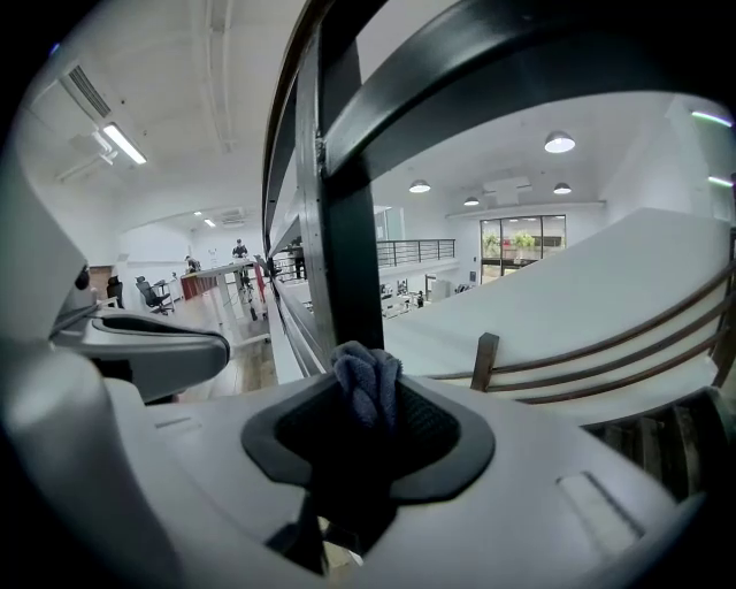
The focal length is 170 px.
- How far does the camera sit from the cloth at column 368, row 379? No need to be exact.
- The depth is 9 centimeters.
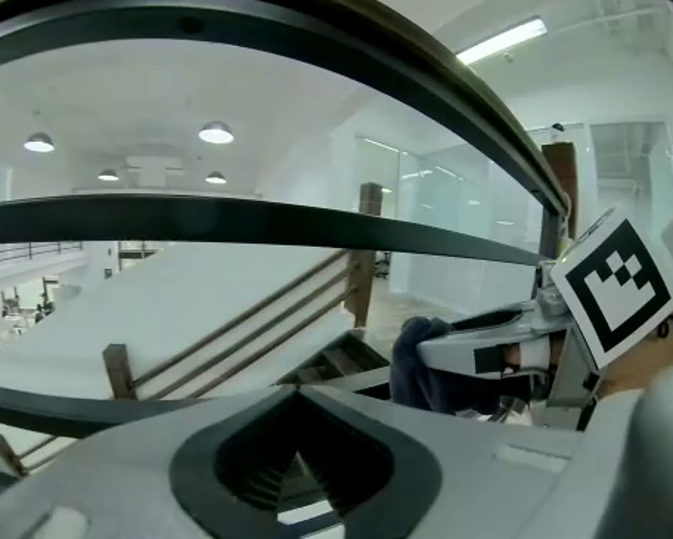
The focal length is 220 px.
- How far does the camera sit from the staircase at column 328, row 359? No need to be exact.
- The depth is 168 centimeters.
